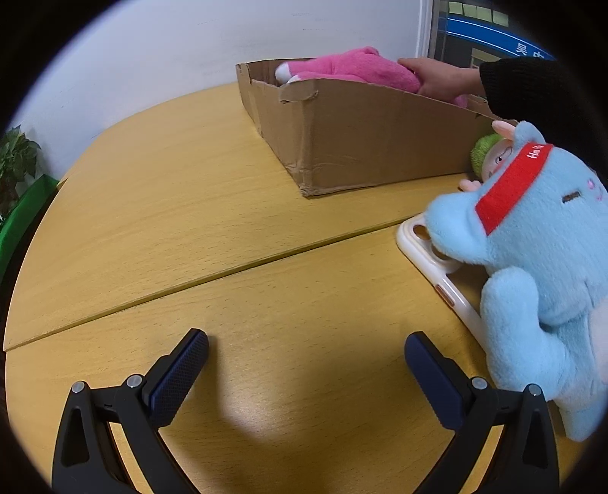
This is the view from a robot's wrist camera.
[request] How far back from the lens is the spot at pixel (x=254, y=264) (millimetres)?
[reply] 146
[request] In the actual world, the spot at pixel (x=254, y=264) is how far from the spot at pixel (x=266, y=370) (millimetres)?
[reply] 66
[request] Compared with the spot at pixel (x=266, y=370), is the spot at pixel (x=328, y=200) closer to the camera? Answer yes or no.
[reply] No.
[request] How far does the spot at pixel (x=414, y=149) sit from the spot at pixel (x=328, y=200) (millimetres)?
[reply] 89
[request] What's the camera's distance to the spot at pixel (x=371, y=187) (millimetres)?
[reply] 191
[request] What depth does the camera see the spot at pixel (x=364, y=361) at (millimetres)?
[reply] 110
